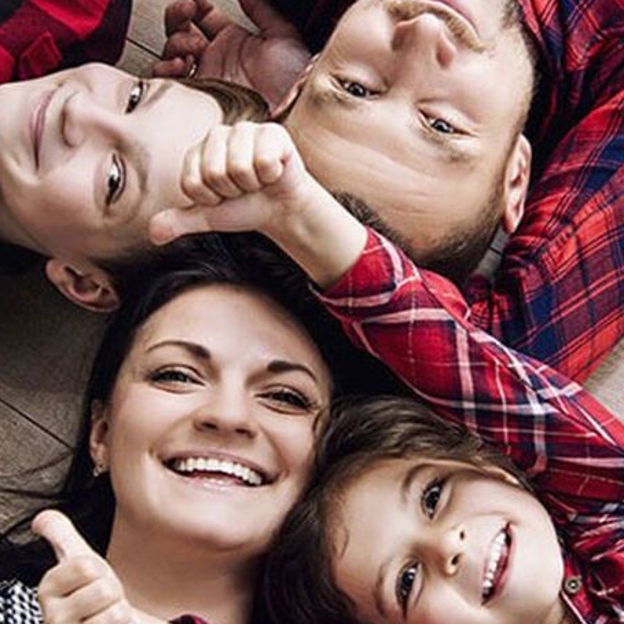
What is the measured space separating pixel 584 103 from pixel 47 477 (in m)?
0.61

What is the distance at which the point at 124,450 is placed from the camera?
1.11 metres

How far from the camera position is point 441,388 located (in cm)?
111

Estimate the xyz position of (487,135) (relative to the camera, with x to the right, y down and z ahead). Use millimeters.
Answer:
(144, -145, 1181)

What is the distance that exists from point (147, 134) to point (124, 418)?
232 millimetres

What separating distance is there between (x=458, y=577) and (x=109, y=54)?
2.00 feet

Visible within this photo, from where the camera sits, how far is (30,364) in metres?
1.37

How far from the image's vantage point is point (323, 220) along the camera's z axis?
106 centimetres

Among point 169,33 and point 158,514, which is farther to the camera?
point 169,33

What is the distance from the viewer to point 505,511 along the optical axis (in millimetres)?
1081

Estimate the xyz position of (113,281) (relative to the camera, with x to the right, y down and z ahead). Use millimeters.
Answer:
(-171, -26, 1237)

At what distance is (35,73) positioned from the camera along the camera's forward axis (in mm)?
1299

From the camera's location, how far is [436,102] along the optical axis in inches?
45.8

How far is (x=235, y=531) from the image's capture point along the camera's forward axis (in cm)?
108

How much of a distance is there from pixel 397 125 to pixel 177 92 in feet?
0.62

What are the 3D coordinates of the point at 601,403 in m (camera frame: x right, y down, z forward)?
(0.27, 0.08, 1.32)

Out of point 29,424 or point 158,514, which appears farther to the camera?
point 29,424

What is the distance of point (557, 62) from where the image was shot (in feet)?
4.26

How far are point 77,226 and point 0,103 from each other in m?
0.13

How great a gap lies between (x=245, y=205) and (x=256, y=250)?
0.50ft

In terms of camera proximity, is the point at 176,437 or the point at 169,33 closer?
the point at 176,437
